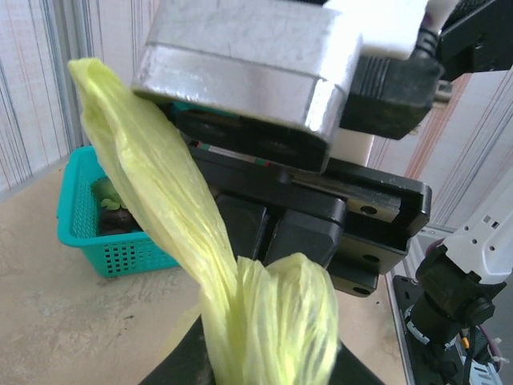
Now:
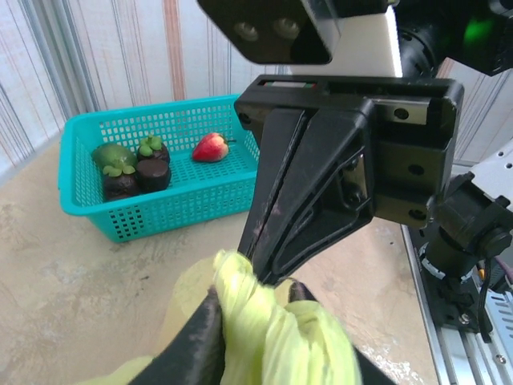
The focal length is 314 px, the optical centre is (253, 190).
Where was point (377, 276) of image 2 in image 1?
[362, 335]
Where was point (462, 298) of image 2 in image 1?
[446, 366]
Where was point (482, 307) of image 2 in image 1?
[467, 379]
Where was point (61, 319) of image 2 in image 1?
[35, 355]
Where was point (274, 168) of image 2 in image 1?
moved
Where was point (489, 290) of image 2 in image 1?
[472, 361]
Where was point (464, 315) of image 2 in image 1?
[448, 384]
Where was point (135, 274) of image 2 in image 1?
[119, 312]
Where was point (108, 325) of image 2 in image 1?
[85, 365]
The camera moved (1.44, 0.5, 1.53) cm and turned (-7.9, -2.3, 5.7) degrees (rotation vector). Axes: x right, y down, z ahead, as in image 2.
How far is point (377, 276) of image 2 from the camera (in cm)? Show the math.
In image 1: (362, 335)
Lens distortion: small
Without the rotation = (362, 335) rotated by (7.9, 2.3, -5.7) degrees = (382, 276)
Shift in x = 382 - 377 = 5 px, too small to triangulate
Depth ≈ 45.2 cm
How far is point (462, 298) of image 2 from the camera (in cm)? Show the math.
In image 1: (446, 366)
Lens distortion: small
Without the rotation = (446, 366) rotated by (7.9, 2.3, -5.7) degrees = (465, 297)
Shift in x = 465 - 462 = 3 px, too small to triangulate
Depth ≈ 41.3 cm
